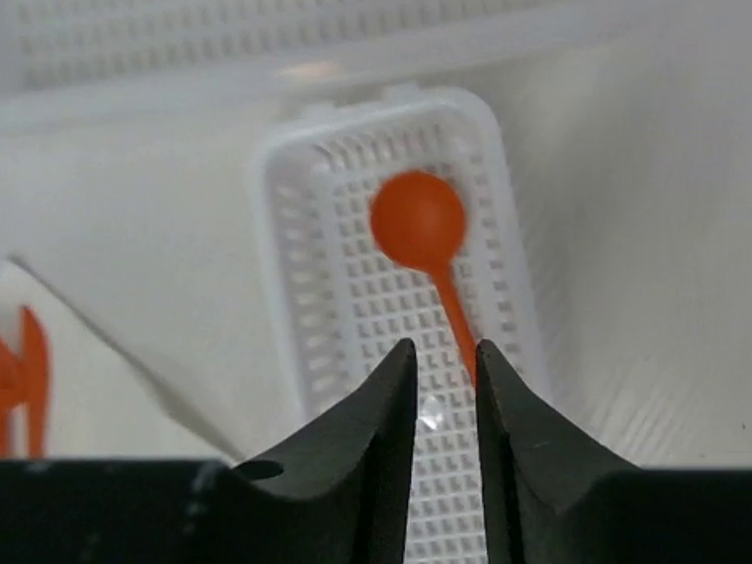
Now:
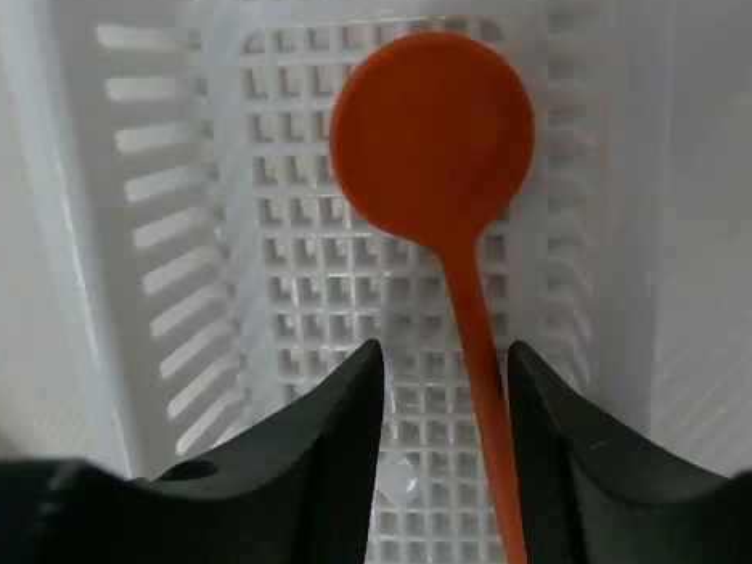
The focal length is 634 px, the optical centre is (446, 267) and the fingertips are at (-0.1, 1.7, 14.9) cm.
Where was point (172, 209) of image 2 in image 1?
[304, 270]
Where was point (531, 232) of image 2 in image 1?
[481, 260]
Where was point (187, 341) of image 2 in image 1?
[315, 336]
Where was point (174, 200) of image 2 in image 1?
[304, 265]
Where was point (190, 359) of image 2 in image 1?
[317, 346]
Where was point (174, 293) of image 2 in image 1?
[309, 310]
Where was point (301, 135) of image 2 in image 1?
[363, 229]
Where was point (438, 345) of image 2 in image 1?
[442, 326]
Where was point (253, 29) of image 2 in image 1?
[338, 184]
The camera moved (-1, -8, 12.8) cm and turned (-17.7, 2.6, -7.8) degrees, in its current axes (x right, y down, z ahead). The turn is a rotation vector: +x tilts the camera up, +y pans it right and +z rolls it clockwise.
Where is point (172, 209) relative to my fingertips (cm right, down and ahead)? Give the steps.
Same point in image 1: (304, 270)
Lens distortion: small
Corrected for the turn = (304, 270) rotated by (17.7, -2.6, 7.8) degrees = (280, 44)
Disparity in y = 44 - 209 = -165 px
Pixels from centre = 44 - 267 = -223 px
Depth = (focal length * move down - pixels from centre * move ahead) / disparity = (634 * (-8) - (-223) * 12.8) / (-165) = (-5072 - (-2854.4)) / (-165) = -2217.6 / (-165) = 13.4 cm
Right of the camera = (x - centre x) * depth / focal length = (172 - 446) * 13.4 / 634 = -5.8 cm
Down from the camera = (y - centre y) * depth / focal length = (209 - 267) * 13.4 / 634 = -1.2 cm
Offset = (right, down, depth) - fingertips = (-5.8, -1.2, 13.4) - (-0.1, 1.7, 14.9) = (-5.7, -2.9, -1.5) cm
Would the fingertips close on that exact spot? no
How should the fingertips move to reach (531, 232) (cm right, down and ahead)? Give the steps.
Same point in image 1: (481, 260)
Lens distortion: small
Corrected for the turn = (481, 260) rotated by (17.7, -2.6, 7.8) degrees = (468, 61)
Disparity in y = 61 - 232 = -171 px
Pixels from centre = 61 - 267 = -206 px
Depth = (focal length * move down - pixels from centre * move ahead) / disparity = (634 * (-8) - (-206) * 12.8) / (-171) = (-5072 - (-2636.8)) / (-171) = -2435.2 / (-171) = 14.2 cm
Right of the camera = (x - centre x) * depth / focal length = (531 - 446) * 14.2 / 634 = 1.9 cm
Down from the camera = (y - centre y) * depth / focal length = (232 - 267) * 14.2 / 634 = -0.8 cm
Offset = (right, down, depth) - fingertips = (1.9, -0.8, 14.2) - (-0.1, 1.7, 14.9) = (2.0, -2.5, -0.7) cm
Would the fingertips close on that exact spot? no
